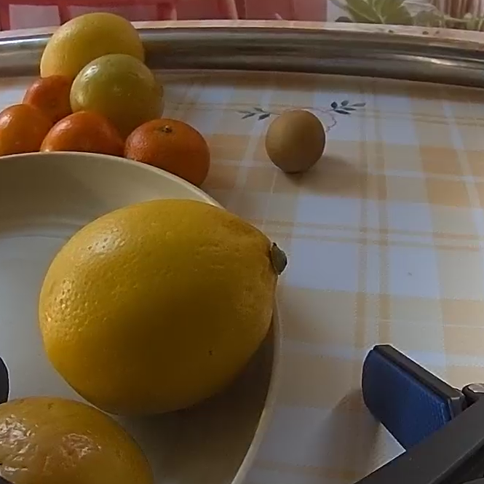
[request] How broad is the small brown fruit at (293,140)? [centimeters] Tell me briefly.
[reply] 2.8 cm, roughly.
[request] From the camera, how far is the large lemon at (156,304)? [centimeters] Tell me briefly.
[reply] It's roughly 11.8 cm from the lens.
